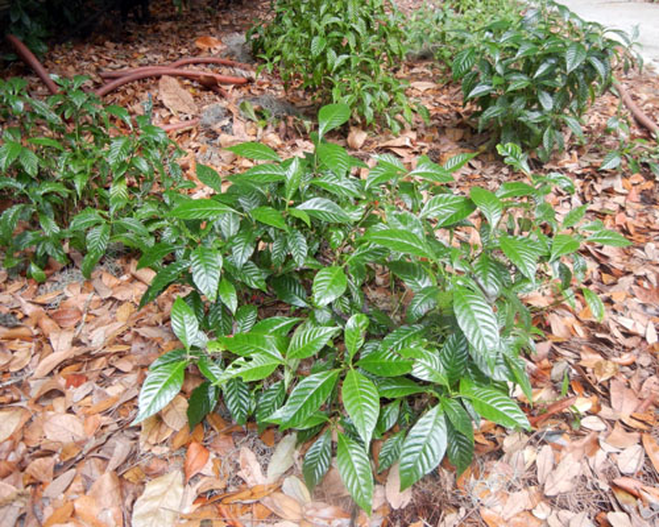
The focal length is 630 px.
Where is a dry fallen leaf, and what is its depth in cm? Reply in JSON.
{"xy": [396, 489], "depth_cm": 104.7}
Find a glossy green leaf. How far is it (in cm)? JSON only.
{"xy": [355, 471], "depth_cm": 95.3}
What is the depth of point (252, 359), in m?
1.012
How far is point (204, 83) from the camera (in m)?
2.138
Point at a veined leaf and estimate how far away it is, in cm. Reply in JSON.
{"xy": [423, 447], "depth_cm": 95.4}
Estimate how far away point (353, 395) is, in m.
0.934
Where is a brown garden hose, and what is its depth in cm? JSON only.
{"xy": [168, 73], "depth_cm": 214.8}
